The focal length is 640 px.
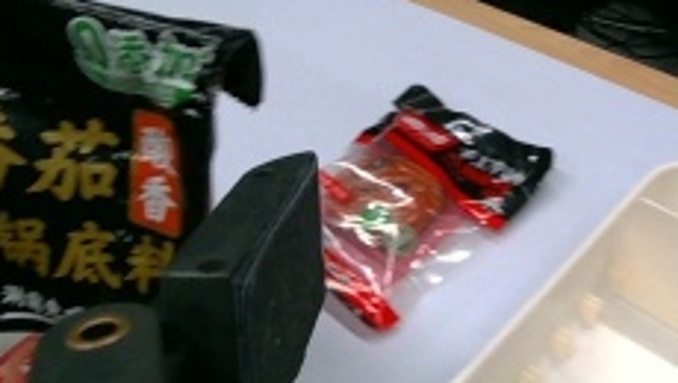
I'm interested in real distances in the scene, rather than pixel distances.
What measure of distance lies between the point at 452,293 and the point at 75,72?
20.4 cm

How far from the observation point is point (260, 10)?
1.852 feet

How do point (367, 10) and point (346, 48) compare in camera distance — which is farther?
point (367, 10)

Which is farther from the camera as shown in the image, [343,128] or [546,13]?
[546,13]

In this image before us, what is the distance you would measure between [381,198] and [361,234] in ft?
0.077

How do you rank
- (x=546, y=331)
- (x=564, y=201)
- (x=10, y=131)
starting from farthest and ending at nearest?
(x=564, y=201)
(x=546, y=331)
(x=10, y=131)

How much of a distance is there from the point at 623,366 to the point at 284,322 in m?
0.245

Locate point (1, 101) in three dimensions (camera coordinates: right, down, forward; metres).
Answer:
(-0.090, -0.025, 0.190)

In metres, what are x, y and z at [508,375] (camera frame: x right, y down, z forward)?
(0.066, 0.072, 0.246)

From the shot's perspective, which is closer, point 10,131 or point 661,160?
point 10,131

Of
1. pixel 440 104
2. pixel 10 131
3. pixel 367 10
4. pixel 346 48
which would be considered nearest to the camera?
pixel 10 131

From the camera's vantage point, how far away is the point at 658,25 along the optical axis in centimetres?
184.0

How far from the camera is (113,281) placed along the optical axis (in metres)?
0.202

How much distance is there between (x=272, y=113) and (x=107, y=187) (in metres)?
0.263

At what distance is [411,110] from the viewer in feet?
1.351

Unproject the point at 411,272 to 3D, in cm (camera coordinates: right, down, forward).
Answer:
(3.7, 4.1, 32.4)

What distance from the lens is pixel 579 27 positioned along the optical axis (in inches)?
73.60

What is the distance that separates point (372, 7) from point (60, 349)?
1.730ft

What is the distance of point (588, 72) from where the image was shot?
0.481 meters

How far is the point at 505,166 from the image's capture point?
0.369 metres

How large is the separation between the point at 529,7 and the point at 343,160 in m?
1.478

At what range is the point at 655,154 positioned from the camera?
386 mm

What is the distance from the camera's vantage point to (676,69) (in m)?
1.677
